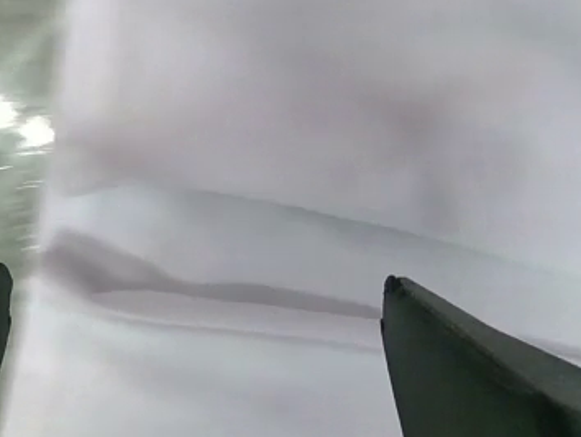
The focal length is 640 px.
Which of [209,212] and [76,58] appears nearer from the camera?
[76,58]

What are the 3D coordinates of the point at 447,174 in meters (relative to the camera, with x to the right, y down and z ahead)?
(0.054, -0.015, 0.233)

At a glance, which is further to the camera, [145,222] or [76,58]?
[145,222]

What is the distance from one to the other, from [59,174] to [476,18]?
150mm

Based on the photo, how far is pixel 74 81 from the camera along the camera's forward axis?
0.208 m

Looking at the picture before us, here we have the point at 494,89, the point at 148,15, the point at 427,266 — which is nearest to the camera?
the point at 148,15

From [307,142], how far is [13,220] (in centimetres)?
10.9

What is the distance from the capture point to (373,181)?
0.759 ft

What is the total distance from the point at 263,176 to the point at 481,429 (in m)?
0.143

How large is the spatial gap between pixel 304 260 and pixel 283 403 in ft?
0.209

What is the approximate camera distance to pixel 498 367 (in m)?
0.095

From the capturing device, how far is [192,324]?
0.246 metres

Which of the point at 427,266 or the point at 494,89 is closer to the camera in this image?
the point at 494,89

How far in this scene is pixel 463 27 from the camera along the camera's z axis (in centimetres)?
21.5

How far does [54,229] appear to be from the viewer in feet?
0.743

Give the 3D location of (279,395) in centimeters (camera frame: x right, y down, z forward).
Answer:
(-0.5, 7.1, 26.0)

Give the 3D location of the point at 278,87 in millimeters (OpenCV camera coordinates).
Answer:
(-5, -44, 216)

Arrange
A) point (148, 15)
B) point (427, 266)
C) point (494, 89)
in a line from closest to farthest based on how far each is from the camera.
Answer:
point (148, 15) → point (494, 89) → point (427, 266)

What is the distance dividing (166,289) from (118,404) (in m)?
0.055

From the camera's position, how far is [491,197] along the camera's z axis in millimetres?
238

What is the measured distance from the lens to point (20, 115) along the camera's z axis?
21.1cm

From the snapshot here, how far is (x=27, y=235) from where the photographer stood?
226 millimetres

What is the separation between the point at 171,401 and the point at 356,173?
118 mm
